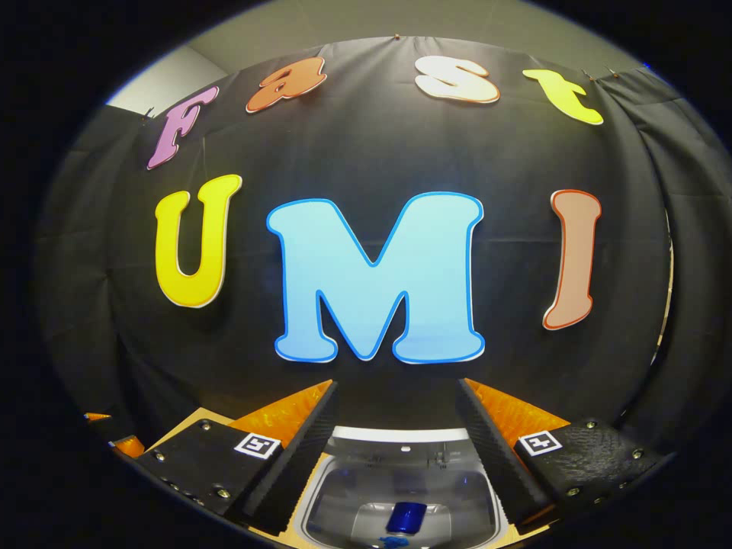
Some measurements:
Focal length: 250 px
### closer to camera: point x=542, y=329 or point x=242, y=165? Reply in plain English.
Point x=542, y=329 is closest.

### closer to camera: point x=540, y=254 or point x=305, y=108? Reply in plain English.
Point x=540, y=254 is closest.

### closer to camera: point x=531, y=174 or point x=346, y=104? Reply in plain English.
Point x=531, y=174 is closest.

### From where this photo was taken, how far away is point x=273, y=194? Reply in plain English.
Somewhere near 39.1 cm.

